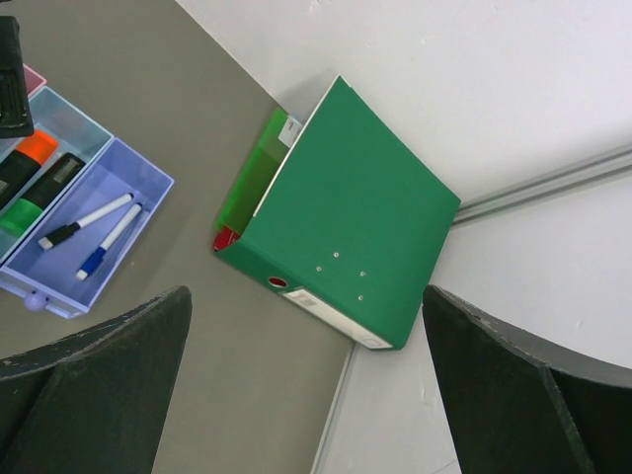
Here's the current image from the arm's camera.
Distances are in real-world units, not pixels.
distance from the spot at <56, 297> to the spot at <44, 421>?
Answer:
Around 0.316 m, point to point.
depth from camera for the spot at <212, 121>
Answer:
Depth: 0.572 m.
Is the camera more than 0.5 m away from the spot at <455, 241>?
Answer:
Yes.
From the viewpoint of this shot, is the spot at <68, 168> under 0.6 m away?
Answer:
Yes.
